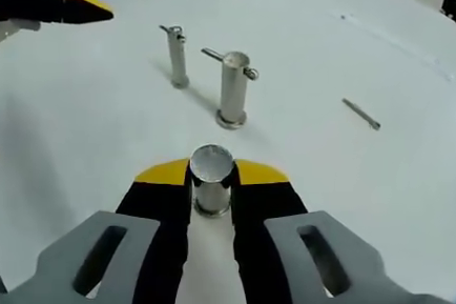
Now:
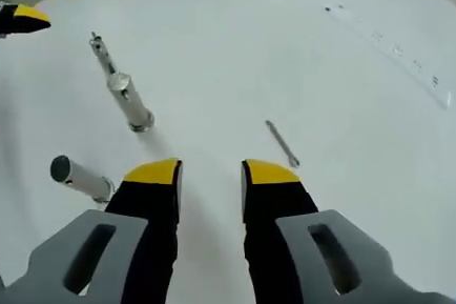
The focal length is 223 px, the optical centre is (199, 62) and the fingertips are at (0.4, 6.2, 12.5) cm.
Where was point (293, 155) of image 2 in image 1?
[374, 121]
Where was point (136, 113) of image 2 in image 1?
[235, 107]
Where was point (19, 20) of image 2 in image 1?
[70, 4]
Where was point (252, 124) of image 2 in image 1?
[329, 104]
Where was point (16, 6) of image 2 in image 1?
out of view
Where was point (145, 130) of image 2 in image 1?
[237, 127]
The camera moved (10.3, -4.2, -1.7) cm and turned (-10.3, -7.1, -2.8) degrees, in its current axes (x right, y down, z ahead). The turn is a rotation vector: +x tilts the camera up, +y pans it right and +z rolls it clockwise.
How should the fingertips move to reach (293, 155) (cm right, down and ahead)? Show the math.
Same point in image 1: (374, 121)
Lens distortion: too large to triangulate
Depth by eye: about 16.9 cm
Right of the camera: about 8.1 cm
Down from the camera: about 8.1 cm
From the fingertips = (right, down, depth) - fingertips = (8.1, 8.1, 16.9) - (0.4, 6.2, 12.5) = (7.7, 1.9, 4.4) cm
Is that point where the fingertips would close? no
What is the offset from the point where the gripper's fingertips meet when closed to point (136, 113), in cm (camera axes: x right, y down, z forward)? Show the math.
Same point in image 1: (235, 107)
Lens distortion: small
With the camera's turn undone = (235, 107) rotated by (10.3, 7.1, 2.8) degrees = (262, 69)
Disparity in x = 262 - 136 = 126 px
Pixels from centre = 262 - 199 = 63 px
Depth = (focal length * move right - pixels from centre * move ahead) / disparity = (223 * 10.3 - 63 * (-1.7)) / 126 = (2296.9 - (-107.1)) / 126 = 2404 / 126 = 19.1 cm
Right of the camera: about -5.7 cm
Down from the camera: about 4.6 cm
From the fingertips = (right, down, depth) - fingertips = (-5.7, 4.6, 19.1) - (0.4, 6.2, 12.5) = (-6.1, -1.6, 6.6) cm
Is that point where the fingertips would close? no
